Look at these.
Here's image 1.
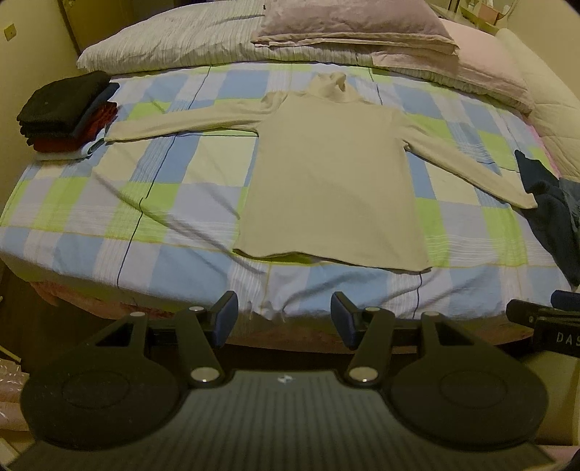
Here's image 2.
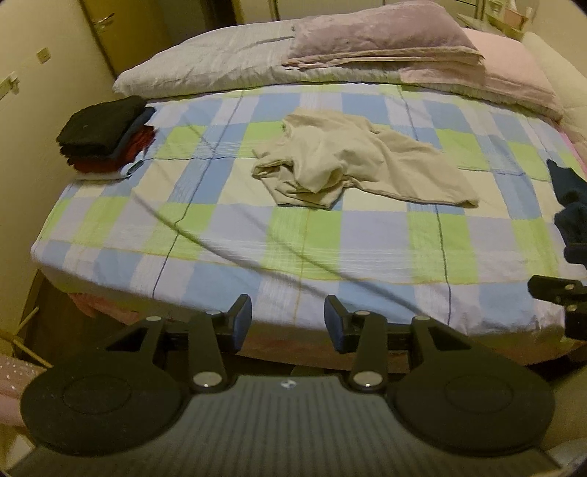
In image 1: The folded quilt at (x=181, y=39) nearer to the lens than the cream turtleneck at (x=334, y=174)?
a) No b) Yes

a

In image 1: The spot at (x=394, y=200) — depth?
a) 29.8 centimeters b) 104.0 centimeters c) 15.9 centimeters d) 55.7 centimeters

d

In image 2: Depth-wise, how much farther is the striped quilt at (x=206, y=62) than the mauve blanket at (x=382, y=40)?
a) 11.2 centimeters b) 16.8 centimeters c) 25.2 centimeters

b

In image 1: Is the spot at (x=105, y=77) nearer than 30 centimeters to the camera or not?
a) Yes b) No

b

